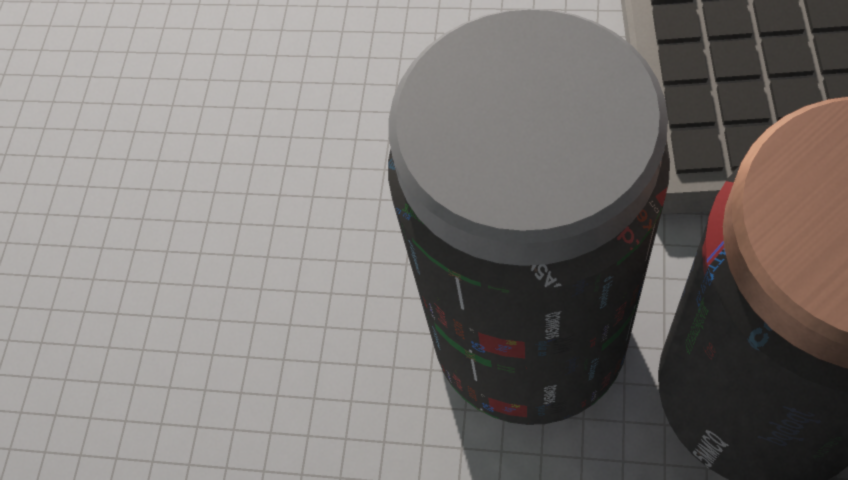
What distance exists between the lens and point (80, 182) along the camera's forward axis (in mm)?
381

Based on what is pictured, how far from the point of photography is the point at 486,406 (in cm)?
30.6

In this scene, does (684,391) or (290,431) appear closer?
(684,391)

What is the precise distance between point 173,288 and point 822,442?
0.228 metres

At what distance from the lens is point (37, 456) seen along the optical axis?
33.2cm

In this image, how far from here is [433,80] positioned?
214mm

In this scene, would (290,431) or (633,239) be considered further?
(290,431)

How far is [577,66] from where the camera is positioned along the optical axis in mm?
212

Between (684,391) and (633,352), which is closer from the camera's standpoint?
(684,391)

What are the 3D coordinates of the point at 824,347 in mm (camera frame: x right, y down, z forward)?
(83, 22, 198)

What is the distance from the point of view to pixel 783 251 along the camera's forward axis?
0.660ft

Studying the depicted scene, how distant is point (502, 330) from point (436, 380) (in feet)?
0.317

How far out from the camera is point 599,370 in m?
0.281

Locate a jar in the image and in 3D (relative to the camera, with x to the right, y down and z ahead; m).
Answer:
(529, 205), at (0.022, -0.007, 0.198)

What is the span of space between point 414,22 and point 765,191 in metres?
0.221

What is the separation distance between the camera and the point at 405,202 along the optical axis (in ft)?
0.726

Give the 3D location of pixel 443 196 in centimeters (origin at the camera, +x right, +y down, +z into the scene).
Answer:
(0.4, -0.9, 20.1)

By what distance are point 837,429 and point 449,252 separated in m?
0.105
